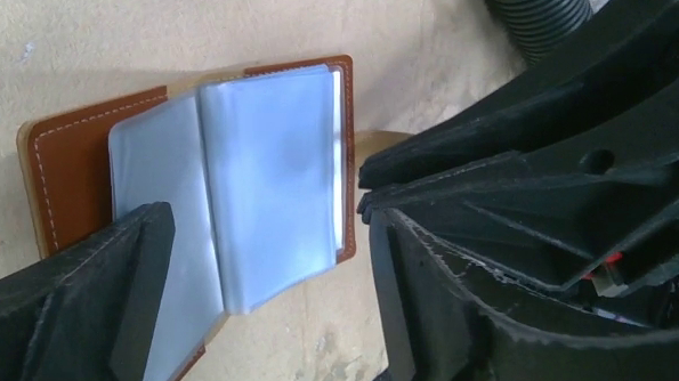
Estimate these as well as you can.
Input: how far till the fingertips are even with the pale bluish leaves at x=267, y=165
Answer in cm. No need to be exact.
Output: 5 centimeters
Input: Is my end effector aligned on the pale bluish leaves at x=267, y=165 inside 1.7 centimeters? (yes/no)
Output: no
